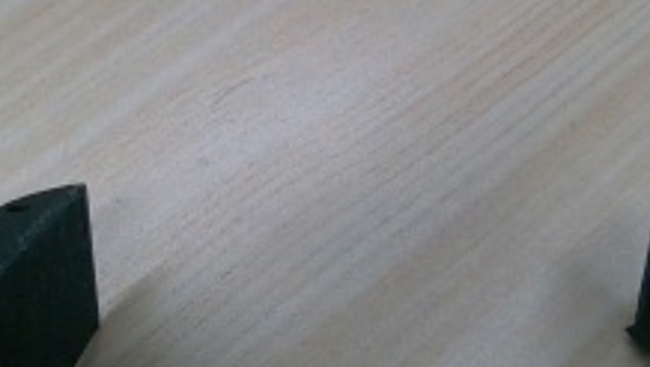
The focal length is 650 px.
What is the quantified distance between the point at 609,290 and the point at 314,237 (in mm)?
48

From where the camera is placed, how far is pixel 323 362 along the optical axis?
100 millimetres

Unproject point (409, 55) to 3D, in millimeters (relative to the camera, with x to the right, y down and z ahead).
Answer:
(16, -25, 127)

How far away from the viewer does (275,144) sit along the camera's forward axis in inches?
4.63

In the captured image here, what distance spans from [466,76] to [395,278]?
1.71 inches

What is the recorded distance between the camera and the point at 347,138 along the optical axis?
0.388ft

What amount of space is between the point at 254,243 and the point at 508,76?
0.190 ft

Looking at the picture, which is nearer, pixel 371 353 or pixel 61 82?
pixel 371 353

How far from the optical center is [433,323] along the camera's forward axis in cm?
10.3

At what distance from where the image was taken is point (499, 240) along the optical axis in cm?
10.9

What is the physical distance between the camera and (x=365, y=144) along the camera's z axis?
0.386 feet

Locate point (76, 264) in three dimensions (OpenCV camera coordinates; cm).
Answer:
(-3.3, 1.1, 8.5)

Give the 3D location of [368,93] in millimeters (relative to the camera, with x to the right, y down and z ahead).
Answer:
(8, -17, 123)

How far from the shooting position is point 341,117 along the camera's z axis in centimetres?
12.0

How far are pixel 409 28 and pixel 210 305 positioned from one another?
6.7 cm

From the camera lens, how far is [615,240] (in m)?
0.109

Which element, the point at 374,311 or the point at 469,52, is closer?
the point at 374,311

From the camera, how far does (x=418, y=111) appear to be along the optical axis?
121 millimetres

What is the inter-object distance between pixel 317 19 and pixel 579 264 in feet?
0.223
